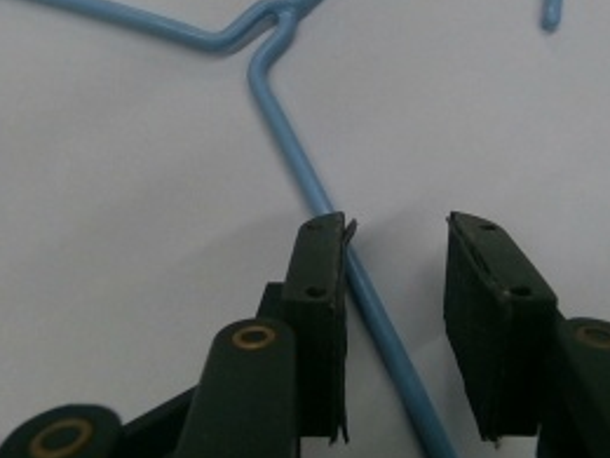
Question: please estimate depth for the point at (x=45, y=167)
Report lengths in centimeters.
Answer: roughly 12.2 cm

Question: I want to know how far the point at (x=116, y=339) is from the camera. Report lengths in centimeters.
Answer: roughly 11.1 cm

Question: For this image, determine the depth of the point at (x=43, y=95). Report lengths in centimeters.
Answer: roughly 12.8 cm

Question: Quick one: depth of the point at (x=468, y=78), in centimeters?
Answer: roughly 12.3 cm

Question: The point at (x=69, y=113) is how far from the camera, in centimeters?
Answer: roughly 12.6 cm

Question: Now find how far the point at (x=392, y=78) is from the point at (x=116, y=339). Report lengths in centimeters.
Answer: roughly 8.7 cm

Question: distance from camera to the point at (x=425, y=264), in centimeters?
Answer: roughly 11.1 cm

